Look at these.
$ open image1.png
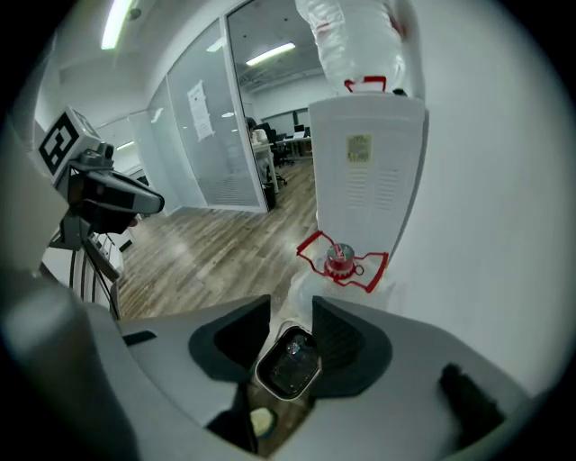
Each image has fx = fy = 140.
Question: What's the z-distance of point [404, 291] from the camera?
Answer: 28cm

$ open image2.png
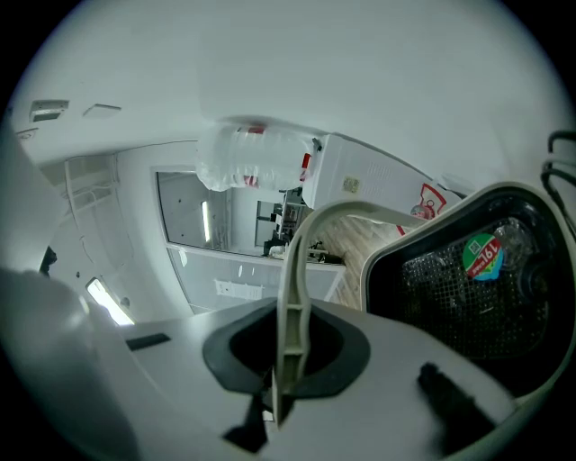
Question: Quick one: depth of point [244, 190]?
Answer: 428cm

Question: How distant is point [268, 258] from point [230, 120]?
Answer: 139cm

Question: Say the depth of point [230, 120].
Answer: 40cm

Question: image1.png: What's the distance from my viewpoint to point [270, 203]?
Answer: 170cm

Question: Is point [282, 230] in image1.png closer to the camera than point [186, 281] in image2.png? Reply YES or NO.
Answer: YES

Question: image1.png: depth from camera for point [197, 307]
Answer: 73cm

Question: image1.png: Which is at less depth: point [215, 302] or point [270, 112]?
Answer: point [215, 302]

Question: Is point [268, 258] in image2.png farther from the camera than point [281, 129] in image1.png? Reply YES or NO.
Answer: NO

